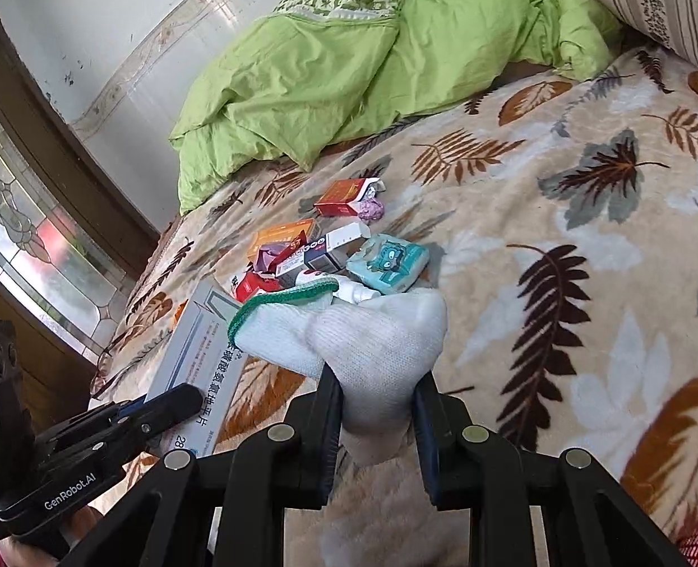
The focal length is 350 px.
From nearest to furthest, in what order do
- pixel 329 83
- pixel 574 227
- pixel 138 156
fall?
pixel 574 227 → pixel 329 83 → pixel 138 156

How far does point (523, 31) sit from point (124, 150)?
1322 millimetres

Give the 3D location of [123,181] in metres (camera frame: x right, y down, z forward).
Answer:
(-0.879, -0.385, 1.080)

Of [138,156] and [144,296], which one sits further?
[138,156]

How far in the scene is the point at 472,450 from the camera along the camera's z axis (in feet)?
0.227

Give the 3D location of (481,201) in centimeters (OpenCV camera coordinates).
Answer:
(14.0, -8.7, 33.9)

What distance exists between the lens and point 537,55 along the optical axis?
0.487m

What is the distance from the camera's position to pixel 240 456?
0.237 ft

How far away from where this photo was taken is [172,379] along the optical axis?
0.171m

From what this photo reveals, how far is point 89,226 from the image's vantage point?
0.942 m

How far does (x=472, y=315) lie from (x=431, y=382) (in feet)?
0.568

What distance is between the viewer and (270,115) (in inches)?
23.66

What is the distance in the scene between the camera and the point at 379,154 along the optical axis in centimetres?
53.7

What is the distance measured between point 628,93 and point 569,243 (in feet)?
1.094

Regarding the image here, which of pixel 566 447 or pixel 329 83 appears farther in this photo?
pixel 329 83

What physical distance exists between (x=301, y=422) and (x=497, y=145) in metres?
0.427

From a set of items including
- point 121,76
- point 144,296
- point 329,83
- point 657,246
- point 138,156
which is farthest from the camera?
point 138,156

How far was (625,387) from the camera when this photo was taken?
5.98 inches

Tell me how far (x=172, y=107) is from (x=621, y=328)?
125.1cm

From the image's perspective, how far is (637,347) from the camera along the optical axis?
16.1cm

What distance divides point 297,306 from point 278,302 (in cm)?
1.1

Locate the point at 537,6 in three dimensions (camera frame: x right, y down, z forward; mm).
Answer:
(356, -544, 429)

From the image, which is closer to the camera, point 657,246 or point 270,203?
point 657,246
